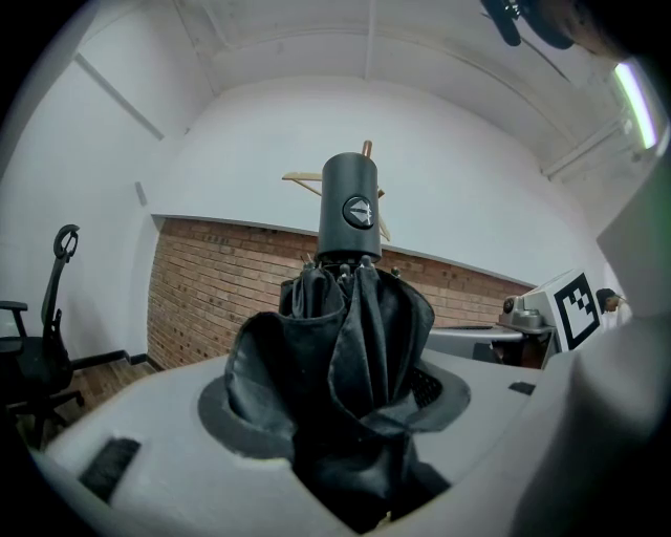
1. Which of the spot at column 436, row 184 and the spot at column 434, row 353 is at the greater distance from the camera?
The spot at column 436, row 184
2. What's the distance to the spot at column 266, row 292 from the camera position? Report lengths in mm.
About 892 mm
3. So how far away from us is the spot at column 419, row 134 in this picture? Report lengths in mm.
About 819 mm
